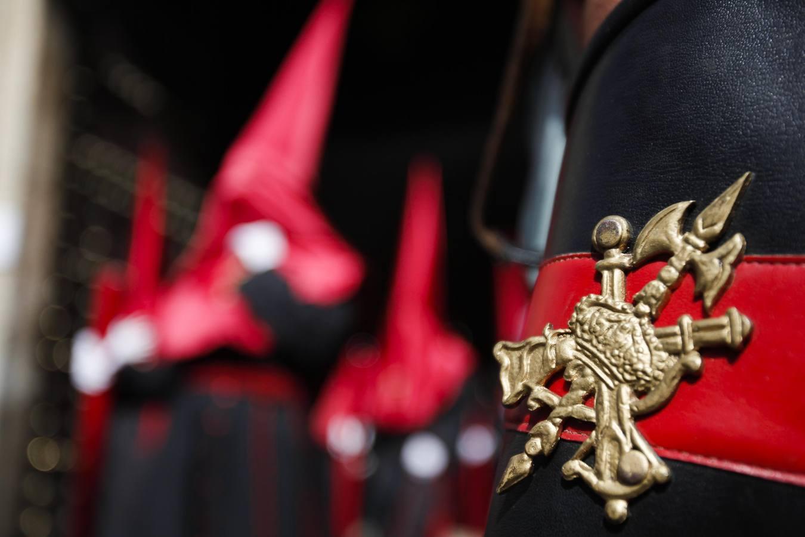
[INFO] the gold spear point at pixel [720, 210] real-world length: 0.023m
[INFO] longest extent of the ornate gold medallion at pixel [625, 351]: 0.113m
